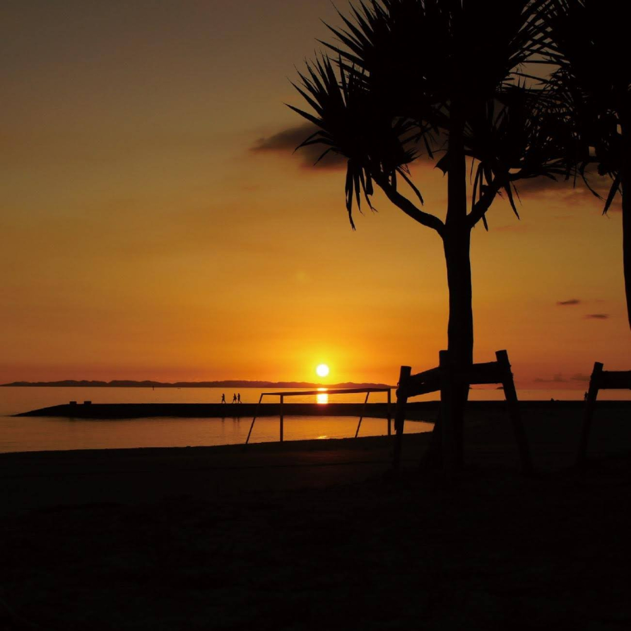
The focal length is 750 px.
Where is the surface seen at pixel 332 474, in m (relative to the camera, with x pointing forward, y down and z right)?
(10.91, 2.31, 0.25)

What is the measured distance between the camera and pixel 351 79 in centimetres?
1083

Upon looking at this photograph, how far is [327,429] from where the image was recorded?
61.0 m

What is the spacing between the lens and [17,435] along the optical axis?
64.5 m

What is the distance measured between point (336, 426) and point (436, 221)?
5733 centimetres

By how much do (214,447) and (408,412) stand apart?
194 feet

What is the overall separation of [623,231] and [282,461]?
6567 mm

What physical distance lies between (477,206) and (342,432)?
44890 mm

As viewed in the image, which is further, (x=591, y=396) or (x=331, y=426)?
(x=331, y=426)

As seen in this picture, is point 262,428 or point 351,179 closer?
point 351,179

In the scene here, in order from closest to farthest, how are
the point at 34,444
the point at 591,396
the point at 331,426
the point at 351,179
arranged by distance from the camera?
the point at 591,396
the point at 351,179
the point at 34,444
the point at 331,426

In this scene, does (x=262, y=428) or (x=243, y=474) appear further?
(x=262, y=428)

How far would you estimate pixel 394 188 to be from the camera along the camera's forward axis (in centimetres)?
1112

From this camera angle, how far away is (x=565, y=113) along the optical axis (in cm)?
1120

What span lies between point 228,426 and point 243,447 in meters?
62.5

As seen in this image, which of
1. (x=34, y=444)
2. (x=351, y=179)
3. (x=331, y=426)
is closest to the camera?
(x=351, y=179)

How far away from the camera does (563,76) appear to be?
425 inches

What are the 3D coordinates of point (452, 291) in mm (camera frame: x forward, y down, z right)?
(10688, -336, 1948)

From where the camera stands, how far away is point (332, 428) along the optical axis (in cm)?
6328

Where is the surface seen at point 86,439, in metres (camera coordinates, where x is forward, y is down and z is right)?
(57.97, 9.55, -17.61)

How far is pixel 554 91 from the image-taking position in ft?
35.9

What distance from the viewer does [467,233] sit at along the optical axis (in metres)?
10.8

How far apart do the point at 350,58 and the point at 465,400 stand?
518 cm
